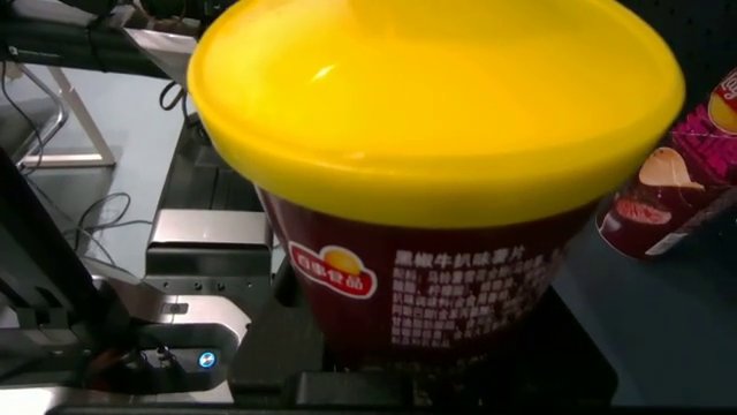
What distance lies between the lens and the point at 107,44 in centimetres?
42.8

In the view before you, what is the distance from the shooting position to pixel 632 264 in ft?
1.185

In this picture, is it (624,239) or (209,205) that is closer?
(624,239)

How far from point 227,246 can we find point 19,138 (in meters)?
1.898

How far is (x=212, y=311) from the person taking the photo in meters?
0.414

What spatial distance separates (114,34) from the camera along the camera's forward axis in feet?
1.395

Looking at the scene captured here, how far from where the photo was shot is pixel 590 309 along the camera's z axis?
32.5cm

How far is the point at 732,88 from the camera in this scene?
0.848 feet

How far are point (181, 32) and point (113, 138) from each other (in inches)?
66.87

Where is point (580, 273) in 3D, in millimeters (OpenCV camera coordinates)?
(200, 62, 348)

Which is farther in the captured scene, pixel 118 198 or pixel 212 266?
pixel 118 198

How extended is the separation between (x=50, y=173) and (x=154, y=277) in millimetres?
1688

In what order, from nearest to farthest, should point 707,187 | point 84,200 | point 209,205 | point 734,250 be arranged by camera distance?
point 707,187, point 734,250, point 209,205, point 84,200

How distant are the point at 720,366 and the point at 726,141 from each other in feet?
0.597

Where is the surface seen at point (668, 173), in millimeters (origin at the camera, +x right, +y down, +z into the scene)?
(250, -28, 307)

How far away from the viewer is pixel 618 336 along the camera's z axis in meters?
0.311

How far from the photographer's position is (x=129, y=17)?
422mm

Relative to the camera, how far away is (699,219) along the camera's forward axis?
0.311 m

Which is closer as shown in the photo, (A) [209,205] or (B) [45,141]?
(A) [209,205]

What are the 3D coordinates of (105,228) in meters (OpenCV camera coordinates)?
(-1.036, 0.084, 1.481)

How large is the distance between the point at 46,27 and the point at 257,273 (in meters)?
0.365

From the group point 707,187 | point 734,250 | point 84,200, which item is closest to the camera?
point 707,187

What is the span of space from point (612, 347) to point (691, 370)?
0.204 feet
